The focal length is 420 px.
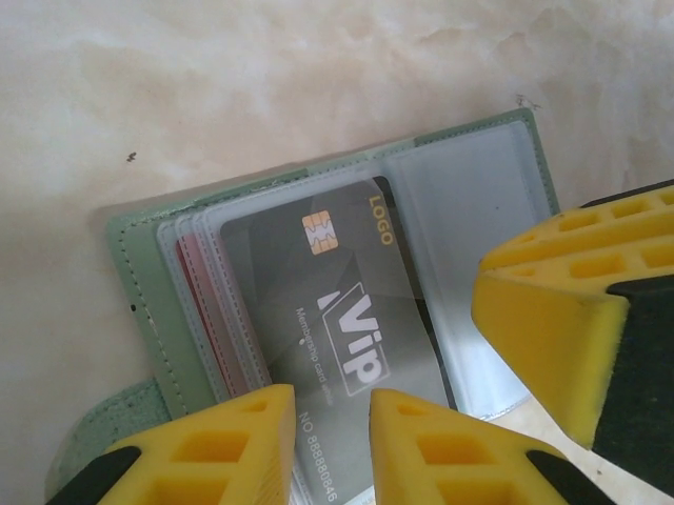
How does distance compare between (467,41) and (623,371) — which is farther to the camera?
(467,41)

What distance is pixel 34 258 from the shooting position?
97 millimetres

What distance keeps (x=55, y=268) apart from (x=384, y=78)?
0.116m

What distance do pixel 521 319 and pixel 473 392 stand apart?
6.0 centimetres

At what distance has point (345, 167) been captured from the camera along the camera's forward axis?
0.426 feet

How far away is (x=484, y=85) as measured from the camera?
6.43 inches

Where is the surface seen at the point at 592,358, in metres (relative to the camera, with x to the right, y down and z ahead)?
(0.050, 0.019, 0.078)

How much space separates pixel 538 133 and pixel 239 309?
0.147 meters

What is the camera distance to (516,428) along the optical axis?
161 mm

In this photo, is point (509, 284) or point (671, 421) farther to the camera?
point (509, 284)

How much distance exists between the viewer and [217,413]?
7.6 centimetres

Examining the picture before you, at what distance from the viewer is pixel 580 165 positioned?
187 millimetres

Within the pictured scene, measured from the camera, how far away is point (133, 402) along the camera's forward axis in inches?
4.04

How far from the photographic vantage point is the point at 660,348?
0.071 metres

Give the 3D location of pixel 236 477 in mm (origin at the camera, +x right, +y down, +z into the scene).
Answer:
(-13, 31, 57)

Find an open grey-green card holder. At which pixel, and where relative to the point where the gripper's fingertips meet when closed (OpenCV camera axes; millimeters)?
(149,306), offset (-46, -22, 9)

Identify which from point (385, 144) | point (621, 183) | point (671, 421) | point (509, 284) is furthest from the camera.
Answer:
point (621, 183)
